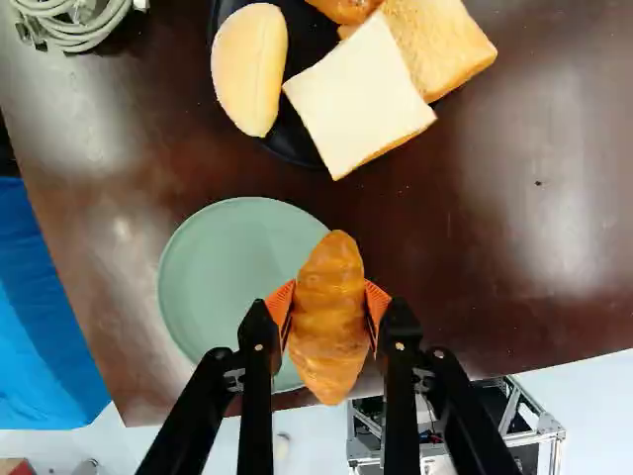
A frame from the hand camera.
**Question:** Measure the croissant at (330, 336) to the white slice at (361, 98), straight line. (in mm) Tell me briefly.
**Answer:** Around 212 millimetres, point to point.

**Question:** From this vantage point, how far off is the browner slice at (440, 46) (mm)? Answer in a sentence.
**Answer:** It's about 211 millimetres away.

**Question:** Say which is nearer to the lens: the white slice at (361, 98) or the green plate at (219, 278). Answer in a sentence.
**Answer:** It's the white slice.

